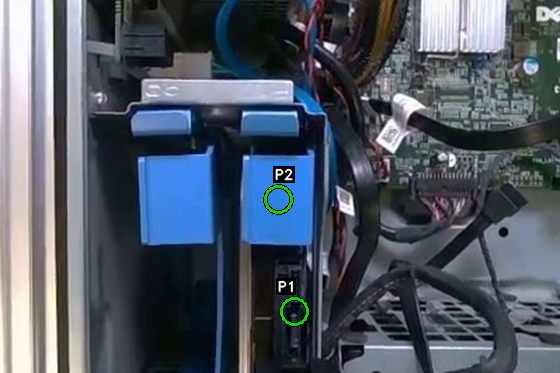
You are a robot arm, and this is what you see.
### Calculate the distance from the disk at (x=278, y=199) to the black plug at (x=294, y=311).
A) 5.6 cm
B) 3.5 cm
B

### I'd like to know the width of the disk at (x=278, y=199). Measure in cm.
2.0 cm

